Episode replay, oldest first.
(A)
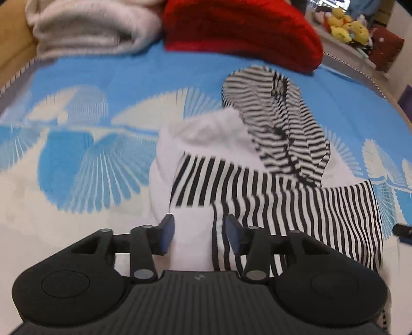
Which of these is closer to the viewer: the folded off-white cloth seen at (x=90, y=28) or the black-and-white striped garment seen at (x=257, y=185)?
black-and-white striped garment
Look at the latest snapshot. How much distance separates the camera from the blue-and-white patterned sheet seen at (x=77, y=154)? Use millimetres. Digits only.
282
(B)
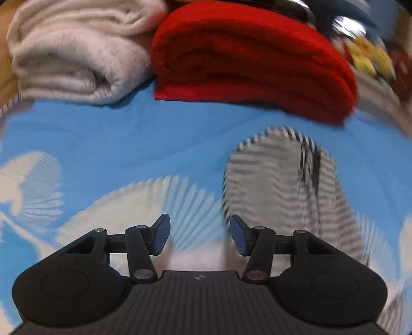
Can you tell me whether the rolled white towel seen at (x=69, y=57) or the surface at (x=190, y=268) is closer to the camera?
surface at (x=190, y=268)
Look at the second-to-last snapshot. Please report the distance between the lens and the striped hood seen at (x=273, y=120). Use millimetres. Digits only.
371
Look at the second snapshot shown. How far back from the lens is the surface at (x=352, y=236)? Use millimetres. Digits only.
215
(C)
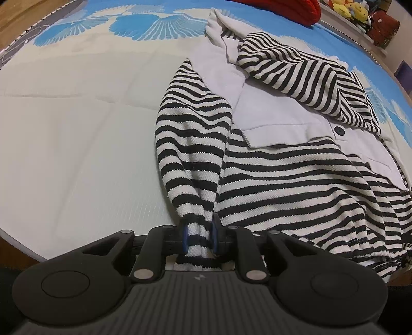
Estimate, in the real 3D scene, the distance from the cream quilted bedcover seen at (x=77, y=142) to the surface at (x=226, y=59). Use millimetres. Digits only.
262
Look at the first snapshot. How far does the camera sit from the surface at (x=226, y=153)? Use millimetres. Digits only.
316
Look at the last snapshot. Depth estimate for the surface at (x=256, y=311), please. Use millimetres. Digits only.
42
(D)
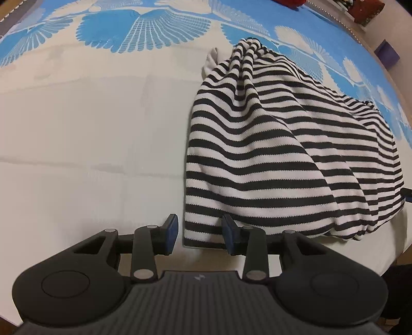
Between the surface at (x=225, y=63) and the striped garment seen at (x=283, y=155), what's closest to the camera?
striped garment seen at (x=283, y=155)
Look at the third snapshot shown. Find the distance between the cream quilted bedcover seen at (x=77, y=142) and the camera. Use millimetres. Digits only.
190
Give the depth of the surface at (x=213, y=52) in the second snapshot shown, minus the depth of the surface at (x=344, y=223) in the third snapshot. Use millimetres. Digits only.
180
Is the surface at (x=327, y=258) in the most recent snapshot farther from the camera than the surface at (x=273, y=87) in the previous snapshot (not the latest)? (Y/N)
N
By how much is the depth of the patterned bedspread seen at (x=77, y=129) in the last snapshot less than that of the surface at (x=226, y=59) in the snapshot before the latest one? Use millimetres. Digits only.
105
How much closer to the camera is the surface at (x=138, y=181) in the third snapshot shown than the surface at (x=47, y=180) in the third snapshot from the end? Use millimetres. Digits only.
73
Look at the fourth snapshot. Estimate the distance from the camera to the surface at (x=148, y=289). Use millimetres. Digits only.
52
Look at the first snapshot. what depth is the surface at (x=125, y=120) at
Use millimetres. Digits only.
330
